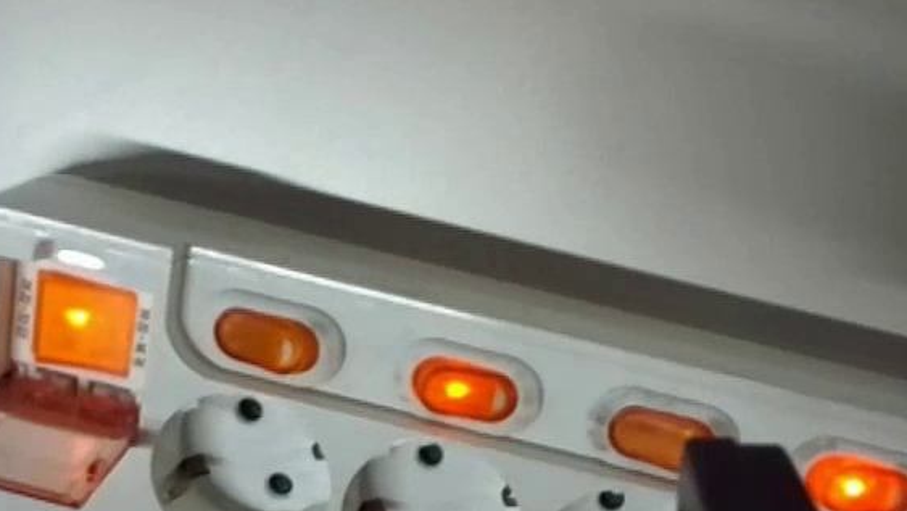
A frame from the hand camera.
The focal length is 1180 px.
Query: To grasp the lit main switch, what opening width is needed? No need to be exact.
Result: 2 cm
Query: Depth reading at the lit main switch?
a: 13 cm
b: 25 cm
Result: b
